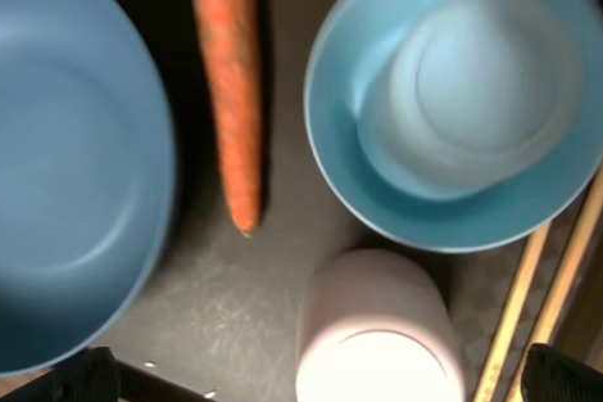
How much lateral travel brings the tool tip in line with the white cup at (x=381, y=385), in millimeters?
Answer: 23 mm to the right
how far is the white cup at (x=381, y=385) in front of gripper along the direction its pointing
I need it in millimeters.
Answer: approx. 31 mm
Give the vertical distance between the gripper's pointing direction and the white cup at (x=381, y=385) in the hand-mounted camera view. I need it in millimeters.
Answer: 32 mm down
